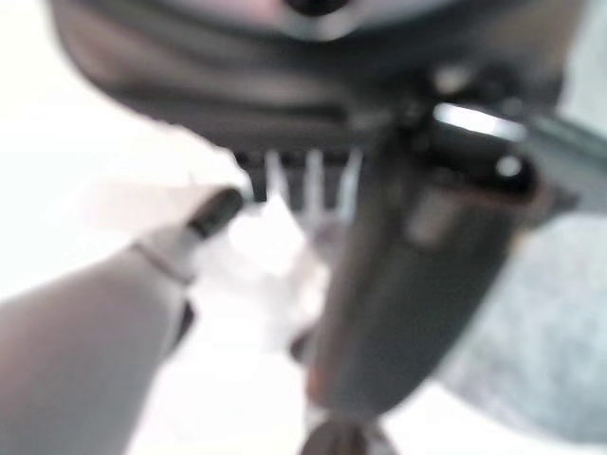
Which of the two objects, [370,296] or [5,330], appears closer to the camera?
[370,296]

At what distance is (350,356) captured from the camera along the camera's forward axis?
6.6 centimetres

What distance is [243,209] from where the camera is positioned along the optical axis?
1.656 ft

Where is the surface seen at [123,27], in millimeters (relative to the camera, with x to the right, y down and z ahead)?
(-28, -30, 41)

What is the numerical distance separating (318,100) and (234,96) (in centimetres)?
1.4

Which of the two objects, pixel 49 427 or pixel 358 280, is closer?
pixel 358 280

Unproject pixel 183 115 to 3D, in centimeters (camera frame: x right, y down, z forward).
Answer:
(-2.5, -2.3, 5.4)

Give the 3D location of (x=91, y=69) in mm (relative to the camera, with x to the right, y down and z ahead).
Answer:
(-38, -29, 49)

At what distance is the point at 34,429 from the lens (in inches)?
3.14

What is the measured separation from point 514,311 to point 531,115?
2.349ft

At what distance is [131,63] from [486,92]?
5.9 cm

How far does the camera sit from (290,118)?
0.182 feet

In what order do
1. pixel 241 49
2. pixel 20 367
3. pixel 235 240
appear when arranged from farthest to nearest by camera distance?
pixel 235 240
pixel 20 367
pixel 241 49

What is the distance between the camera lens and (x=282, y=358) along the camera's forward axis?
0.56 metres

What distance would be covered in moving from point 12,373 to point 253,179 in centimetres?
11.1

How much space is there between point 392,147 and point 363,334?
1.50 inches

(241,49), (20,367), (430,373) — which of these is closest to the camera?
(241,49)

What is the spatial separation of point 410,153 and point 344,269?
2.7 centimetres

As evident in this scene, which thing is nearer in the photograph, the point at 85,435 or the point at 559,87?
the point at 559,87

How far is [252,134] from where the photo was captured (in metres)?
0.06

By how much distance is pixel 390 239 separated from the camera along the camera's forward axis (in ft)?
0.17

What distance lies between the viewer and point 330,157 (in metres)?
0.11

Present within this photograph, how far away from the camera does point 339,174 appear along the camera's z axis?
0.12 meters
